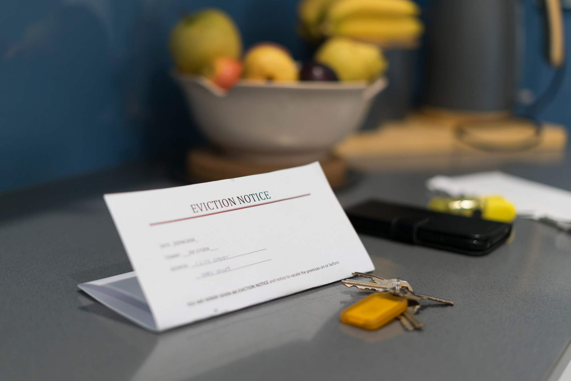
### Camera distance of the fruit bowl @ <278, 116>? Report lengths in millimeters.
965 millimetres from the camera.

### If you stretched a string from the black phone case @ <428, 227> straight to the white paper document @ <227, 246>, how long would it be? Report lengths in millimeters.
I'd say 233 millimetres.

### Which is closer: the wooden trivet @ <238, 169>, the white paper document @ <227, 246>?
The white paper document is in front.

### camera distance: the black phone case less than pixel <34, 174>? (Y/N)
Y.

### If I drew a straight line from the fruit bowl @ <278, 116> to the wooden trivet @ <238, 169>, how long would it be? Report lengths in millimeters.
Close to 91 millimetres.

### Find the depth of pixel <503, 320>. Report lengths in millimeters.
689 millimetres, roughly.

